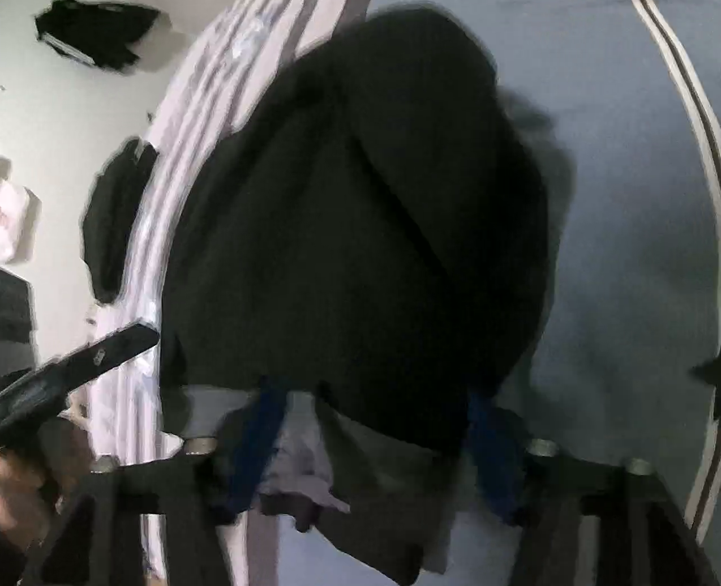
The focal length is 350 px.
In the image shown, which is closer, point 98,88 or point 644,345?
point 644,345

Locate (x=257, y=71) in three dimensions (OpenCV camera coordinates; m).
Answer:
(-0.153, -0.325, 0.425)

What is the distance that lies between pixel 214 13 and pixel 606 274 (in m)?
2.785

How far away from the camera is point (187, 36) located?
1.931m

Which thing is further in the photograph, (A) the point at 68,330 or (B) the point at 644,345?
(A) the point at 68,330

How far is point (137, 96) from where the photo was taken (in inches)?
69.25

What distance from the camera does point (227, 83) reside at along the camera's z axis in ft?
1.674

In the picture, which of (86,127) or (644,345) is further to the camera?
(86,127)

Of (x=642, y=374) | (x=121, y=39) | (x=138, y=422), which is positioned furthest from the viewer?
(x=121, y=39)

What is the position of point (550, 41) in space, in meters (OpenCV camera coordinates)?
(0.118, -0.158, 0.153)

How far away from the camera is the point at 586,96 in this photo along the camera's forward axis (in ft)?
0.445

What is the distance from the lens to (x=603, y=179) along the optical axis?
0.421 ft

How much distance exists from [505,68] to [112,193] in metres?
0.741

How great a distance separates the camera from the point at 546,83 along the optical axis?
15.2 cm

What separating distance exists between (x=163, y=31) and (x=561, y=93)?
2.945 m

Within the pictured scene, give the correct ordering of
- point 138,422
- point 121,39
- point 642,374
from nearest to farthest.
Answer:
1. point 642,374
2. point 138,422
3. point 121,39

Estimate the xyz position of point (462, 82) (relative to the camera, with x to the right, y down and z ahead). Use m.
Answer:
(0.038, -0.080, 0.112)

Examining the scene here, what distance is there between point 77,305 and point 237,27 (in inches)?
70.84

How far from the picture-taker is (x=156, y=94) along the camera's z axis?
186.7 centimetres

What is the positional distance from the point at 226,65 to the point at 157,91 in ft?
6.555

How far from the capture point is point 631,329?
113 mm

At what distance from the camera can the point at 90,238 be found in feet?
1.843

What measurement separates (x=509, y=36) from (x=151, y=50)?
2766 millimetres
